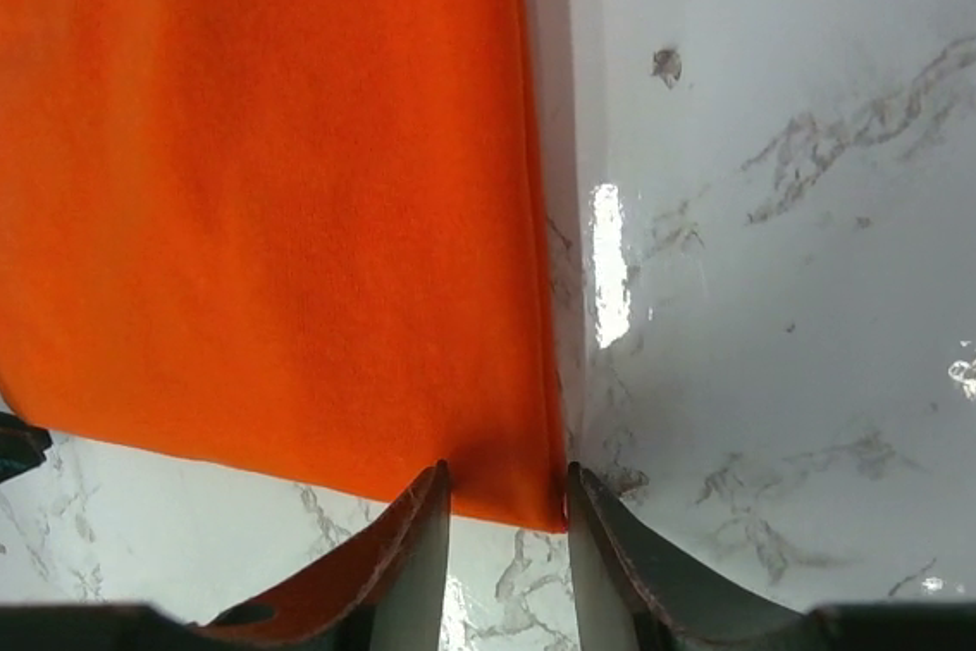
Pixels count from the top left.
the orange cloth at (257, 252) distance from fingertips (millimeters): 80
